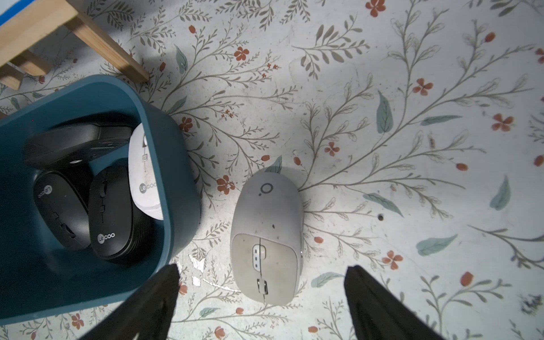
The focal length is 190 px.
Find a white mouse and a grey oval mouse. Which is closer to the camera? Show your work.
White mouse: pixel (144, 176), depth ≈ 17.8 cm
Grey oval mouse: pixel (268, 235), depth ≈ 14.9 cm
Compare the depths: 14.9 < 17.8
Answer: grey oval mouse
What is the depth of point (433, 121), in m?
0.162
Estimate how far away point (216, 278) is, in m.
0.199
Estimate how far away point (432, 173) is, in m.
0.161
